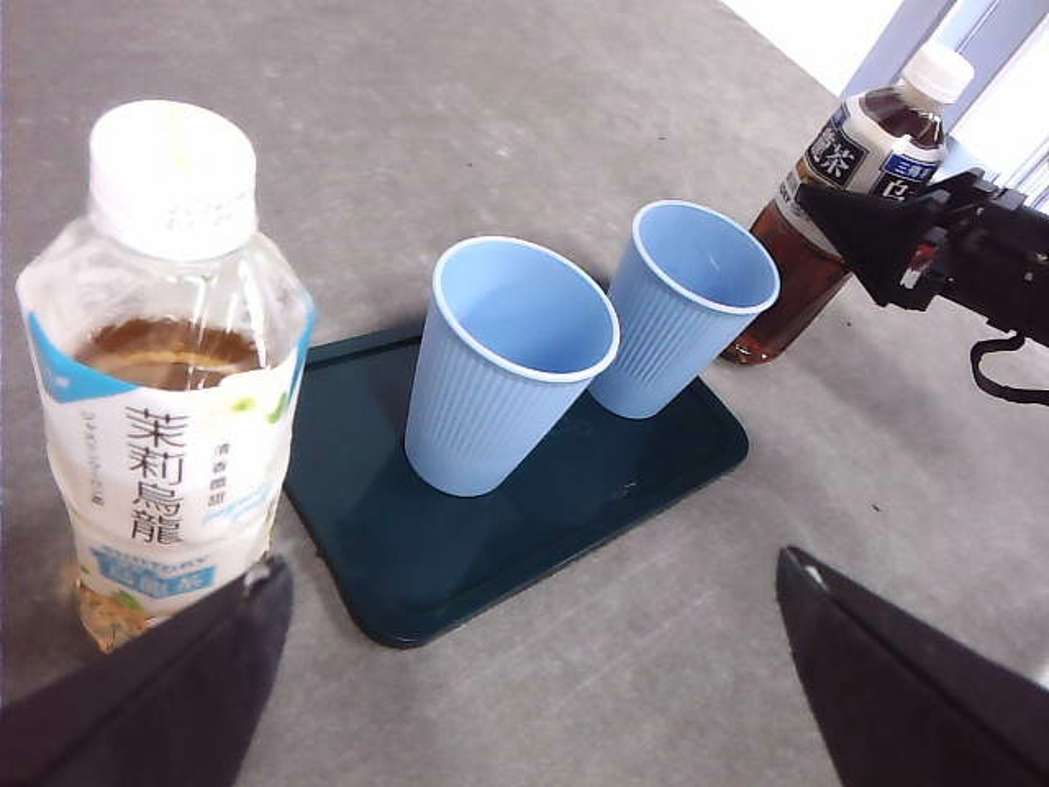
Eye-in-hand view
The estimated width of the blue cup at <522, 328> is 73 millimeters.
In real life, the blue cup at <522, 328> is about 119 millimeters long.
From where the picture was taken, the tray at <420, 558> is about 344 millimeters away.
